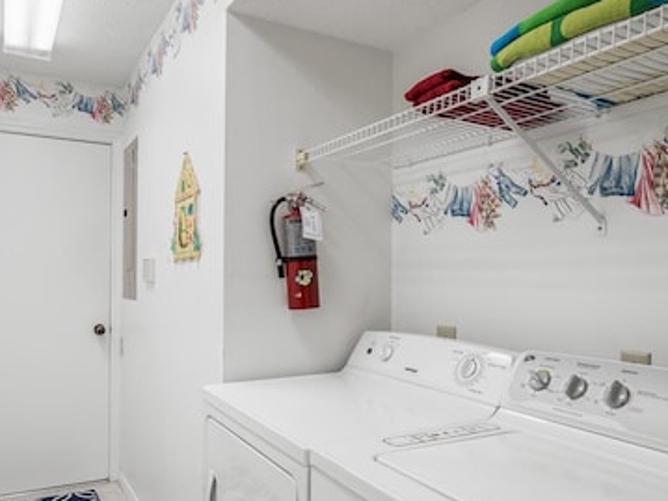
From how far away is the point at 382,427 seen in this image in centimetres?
126

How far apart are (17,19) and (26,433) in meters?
2.21

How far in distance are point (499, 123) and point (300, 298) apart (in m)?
0.78

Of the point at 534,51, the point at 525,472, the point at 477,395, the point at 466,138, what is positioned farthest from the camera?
the point at 466,138

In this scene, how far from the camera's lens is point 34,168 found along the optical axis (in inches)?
127

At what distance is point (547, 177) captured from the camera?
1581 millimetres

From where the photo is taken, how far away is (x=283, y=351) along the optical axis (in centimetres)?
187

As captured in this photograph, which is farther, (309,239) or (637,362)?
(309,239)

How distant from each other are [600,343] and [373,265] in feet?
2.80

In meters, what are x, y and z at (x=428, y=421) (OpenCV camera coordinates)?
(0.22, 0.40, 1.31)

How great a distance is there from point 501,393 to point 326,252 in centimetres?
82

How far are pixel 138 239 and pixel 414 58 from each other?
5.59 feet

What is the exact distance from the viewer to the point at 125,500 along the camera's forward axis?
120 inches

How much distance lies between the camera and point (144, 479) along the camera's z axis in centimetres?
276

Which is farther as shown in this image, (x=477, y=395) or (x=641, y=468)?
(x=477, y=395)

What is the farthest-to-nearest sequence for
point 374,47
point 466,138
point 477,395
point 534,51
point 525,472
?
point 374,47 → point 466,138 → point 477,395 → point 534,51 → point 525,472

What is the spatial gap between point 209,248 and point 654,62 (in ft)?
4.38

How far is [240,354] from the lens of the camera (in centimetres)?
179

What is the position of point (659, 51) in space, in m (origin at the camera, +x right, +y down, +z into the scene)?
(0.60, -0.37, 1.11)

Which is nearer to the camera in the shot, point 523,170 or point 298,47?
point 523,170

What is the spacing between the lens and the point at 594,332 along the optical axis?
1443mm

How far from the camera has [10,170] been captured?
316cm

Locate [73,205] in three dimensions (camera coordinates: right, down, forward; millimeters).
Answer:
(-1567, -264, 3318)
